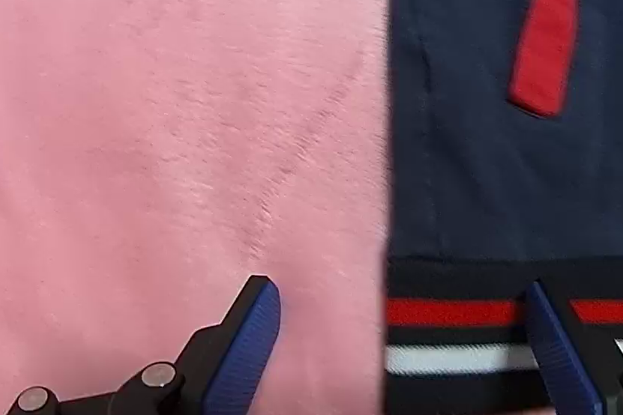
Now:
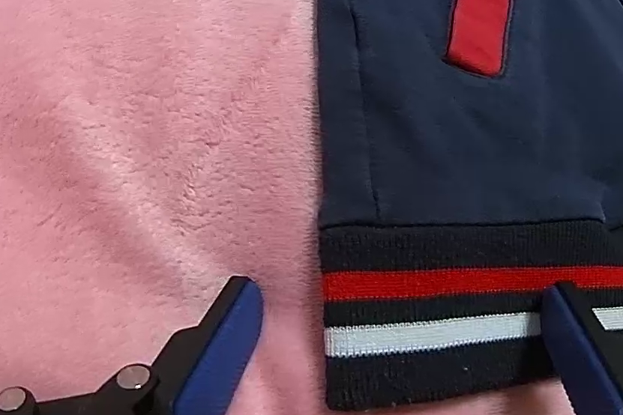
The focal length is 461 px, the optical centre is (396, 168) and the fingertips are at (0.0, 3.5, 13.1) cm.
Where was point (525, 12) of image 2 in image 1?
[589, 44]
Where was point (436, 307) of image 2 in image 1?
[484, 335]
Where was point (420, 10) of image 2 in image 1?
[487, 46]
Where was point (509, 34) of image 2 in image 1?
[571, 70]
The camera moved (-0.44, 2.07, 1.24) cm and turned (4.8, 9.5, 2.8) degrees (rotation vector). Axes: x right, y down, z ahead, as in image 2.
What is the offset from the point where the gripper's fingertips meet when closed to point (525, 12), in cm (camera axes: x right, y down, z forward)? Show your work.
Same point in image 1: (589, 44)
Lens distortion: large, but it mostly cancels out here
Without the rotation = (589, 44) rotated by (-4.8, -9.5, -2.8) degrees = (497, 83)
Disparity in y = 83 − 12 = 71 px
Pixels from centre = 83 − 168 = -85 px
Depth = (focal length × move down − pixels from centre × move ahead) / disparity = (461 × 2.07 − (-85) × 1.24) / 71 = (954.27 − (-105.4)) / 71 = 1059.67 / 71 = 14.9 cm
Right of the camera ≈ 4.5 cm
Down from the camera ≈ -5.4 cm
From the fingertips = (right, down, depth) − fingertips = (4.5, -5.4, 14.9) − (0.0, 3.5, 13.1) = (4.5, -8.9, 1.8) cm
Between the fingers? no
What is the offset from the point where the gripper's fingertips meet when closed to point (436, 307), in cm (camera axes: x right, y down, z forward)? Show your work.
Same point in image 1: (484, 335)
Lens distortion: small
Without the rotation = (484, 335) rotated by (-4.8, -9.5, -2.8) degrees = (417, 374)
Disparity in y = 374 − 307 = 67 px
Pixels from centre = 374 − 168 = 206 px
Depth = (focal length × move down − pixels from centre × move ahead) / disparity = (461 × 2.07 − 206 × 1.24) / 67 = (954.27 − 255.44) / 67 = 698.83 / 67 = 10.4 cm
Right of the camera ≈ 0.9 cm
Down from the camera ≈ 3.3 cm
From the fingertips = (right, down, depth) − fingertips = (0.9, 3.3, 10.4) − (0.0, 3.5, 13.1) = (0.9, -0.2, -2.7) cm
Between the fingers? maybe
